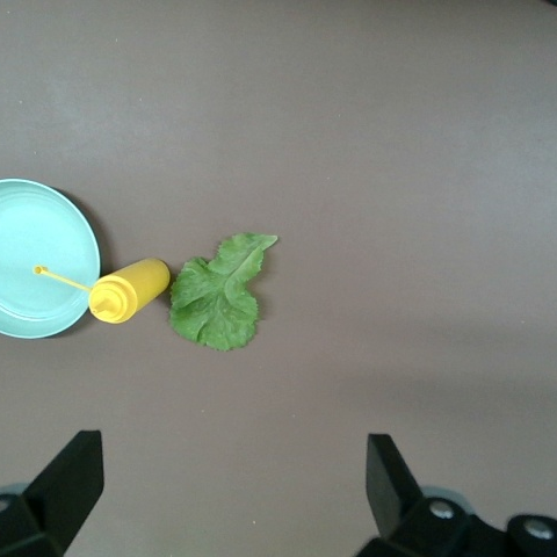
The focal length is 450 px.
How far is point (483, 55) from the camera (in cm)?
50.8
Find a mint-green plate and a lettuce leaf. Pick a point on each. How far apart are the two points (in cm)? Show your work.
Mint-green plate: pixel (14, 225), depth ≈ 56.1 cm
Lettuce leaf: pixel (212, 306), depth ≈ 56.4 cm
Gap across the image ≈ 27.0 cm
Depth gap = 56.4 − 56.1 = 0.3 cm
Straight-line distance = √(gap across the image² + depth gap²) = √(27.0² + 0.3²) = 27.0 cm
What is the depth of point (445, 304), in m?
0.559
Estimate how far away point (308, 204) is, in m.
0.546
